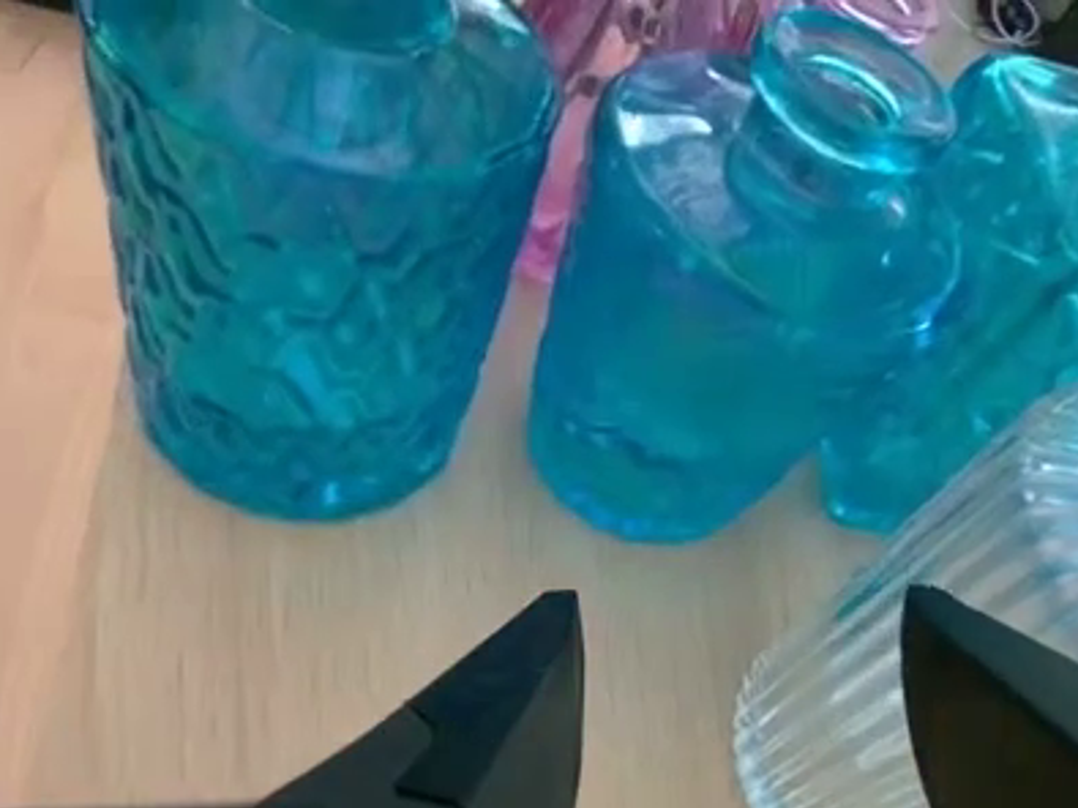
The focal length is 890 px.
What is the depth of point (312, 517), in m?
0.166
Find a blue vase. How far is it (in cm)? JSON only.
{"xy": [323, 126], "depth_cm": 11.0}
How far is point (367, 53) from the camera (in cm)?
11.0
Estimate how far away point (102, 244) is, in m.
0.362
